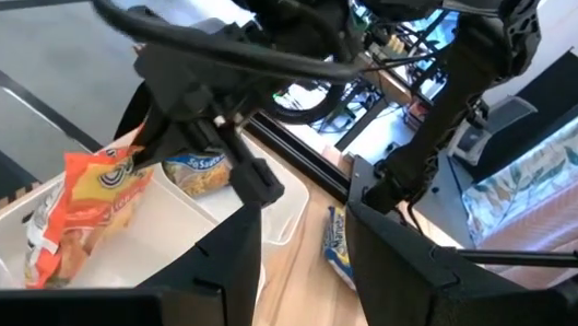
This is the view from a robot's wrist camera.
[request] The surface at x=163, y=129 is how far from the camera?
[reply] Approx. 0.27 m.
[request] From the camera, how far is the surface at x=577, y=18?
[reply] Approx. 3.07 m.
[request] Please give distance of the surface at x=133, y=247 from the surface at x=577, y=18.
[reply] Approx. 3.97 m.
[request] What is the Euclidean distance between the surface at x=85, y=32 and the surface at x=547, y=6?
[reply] Approx. 3.68 m.
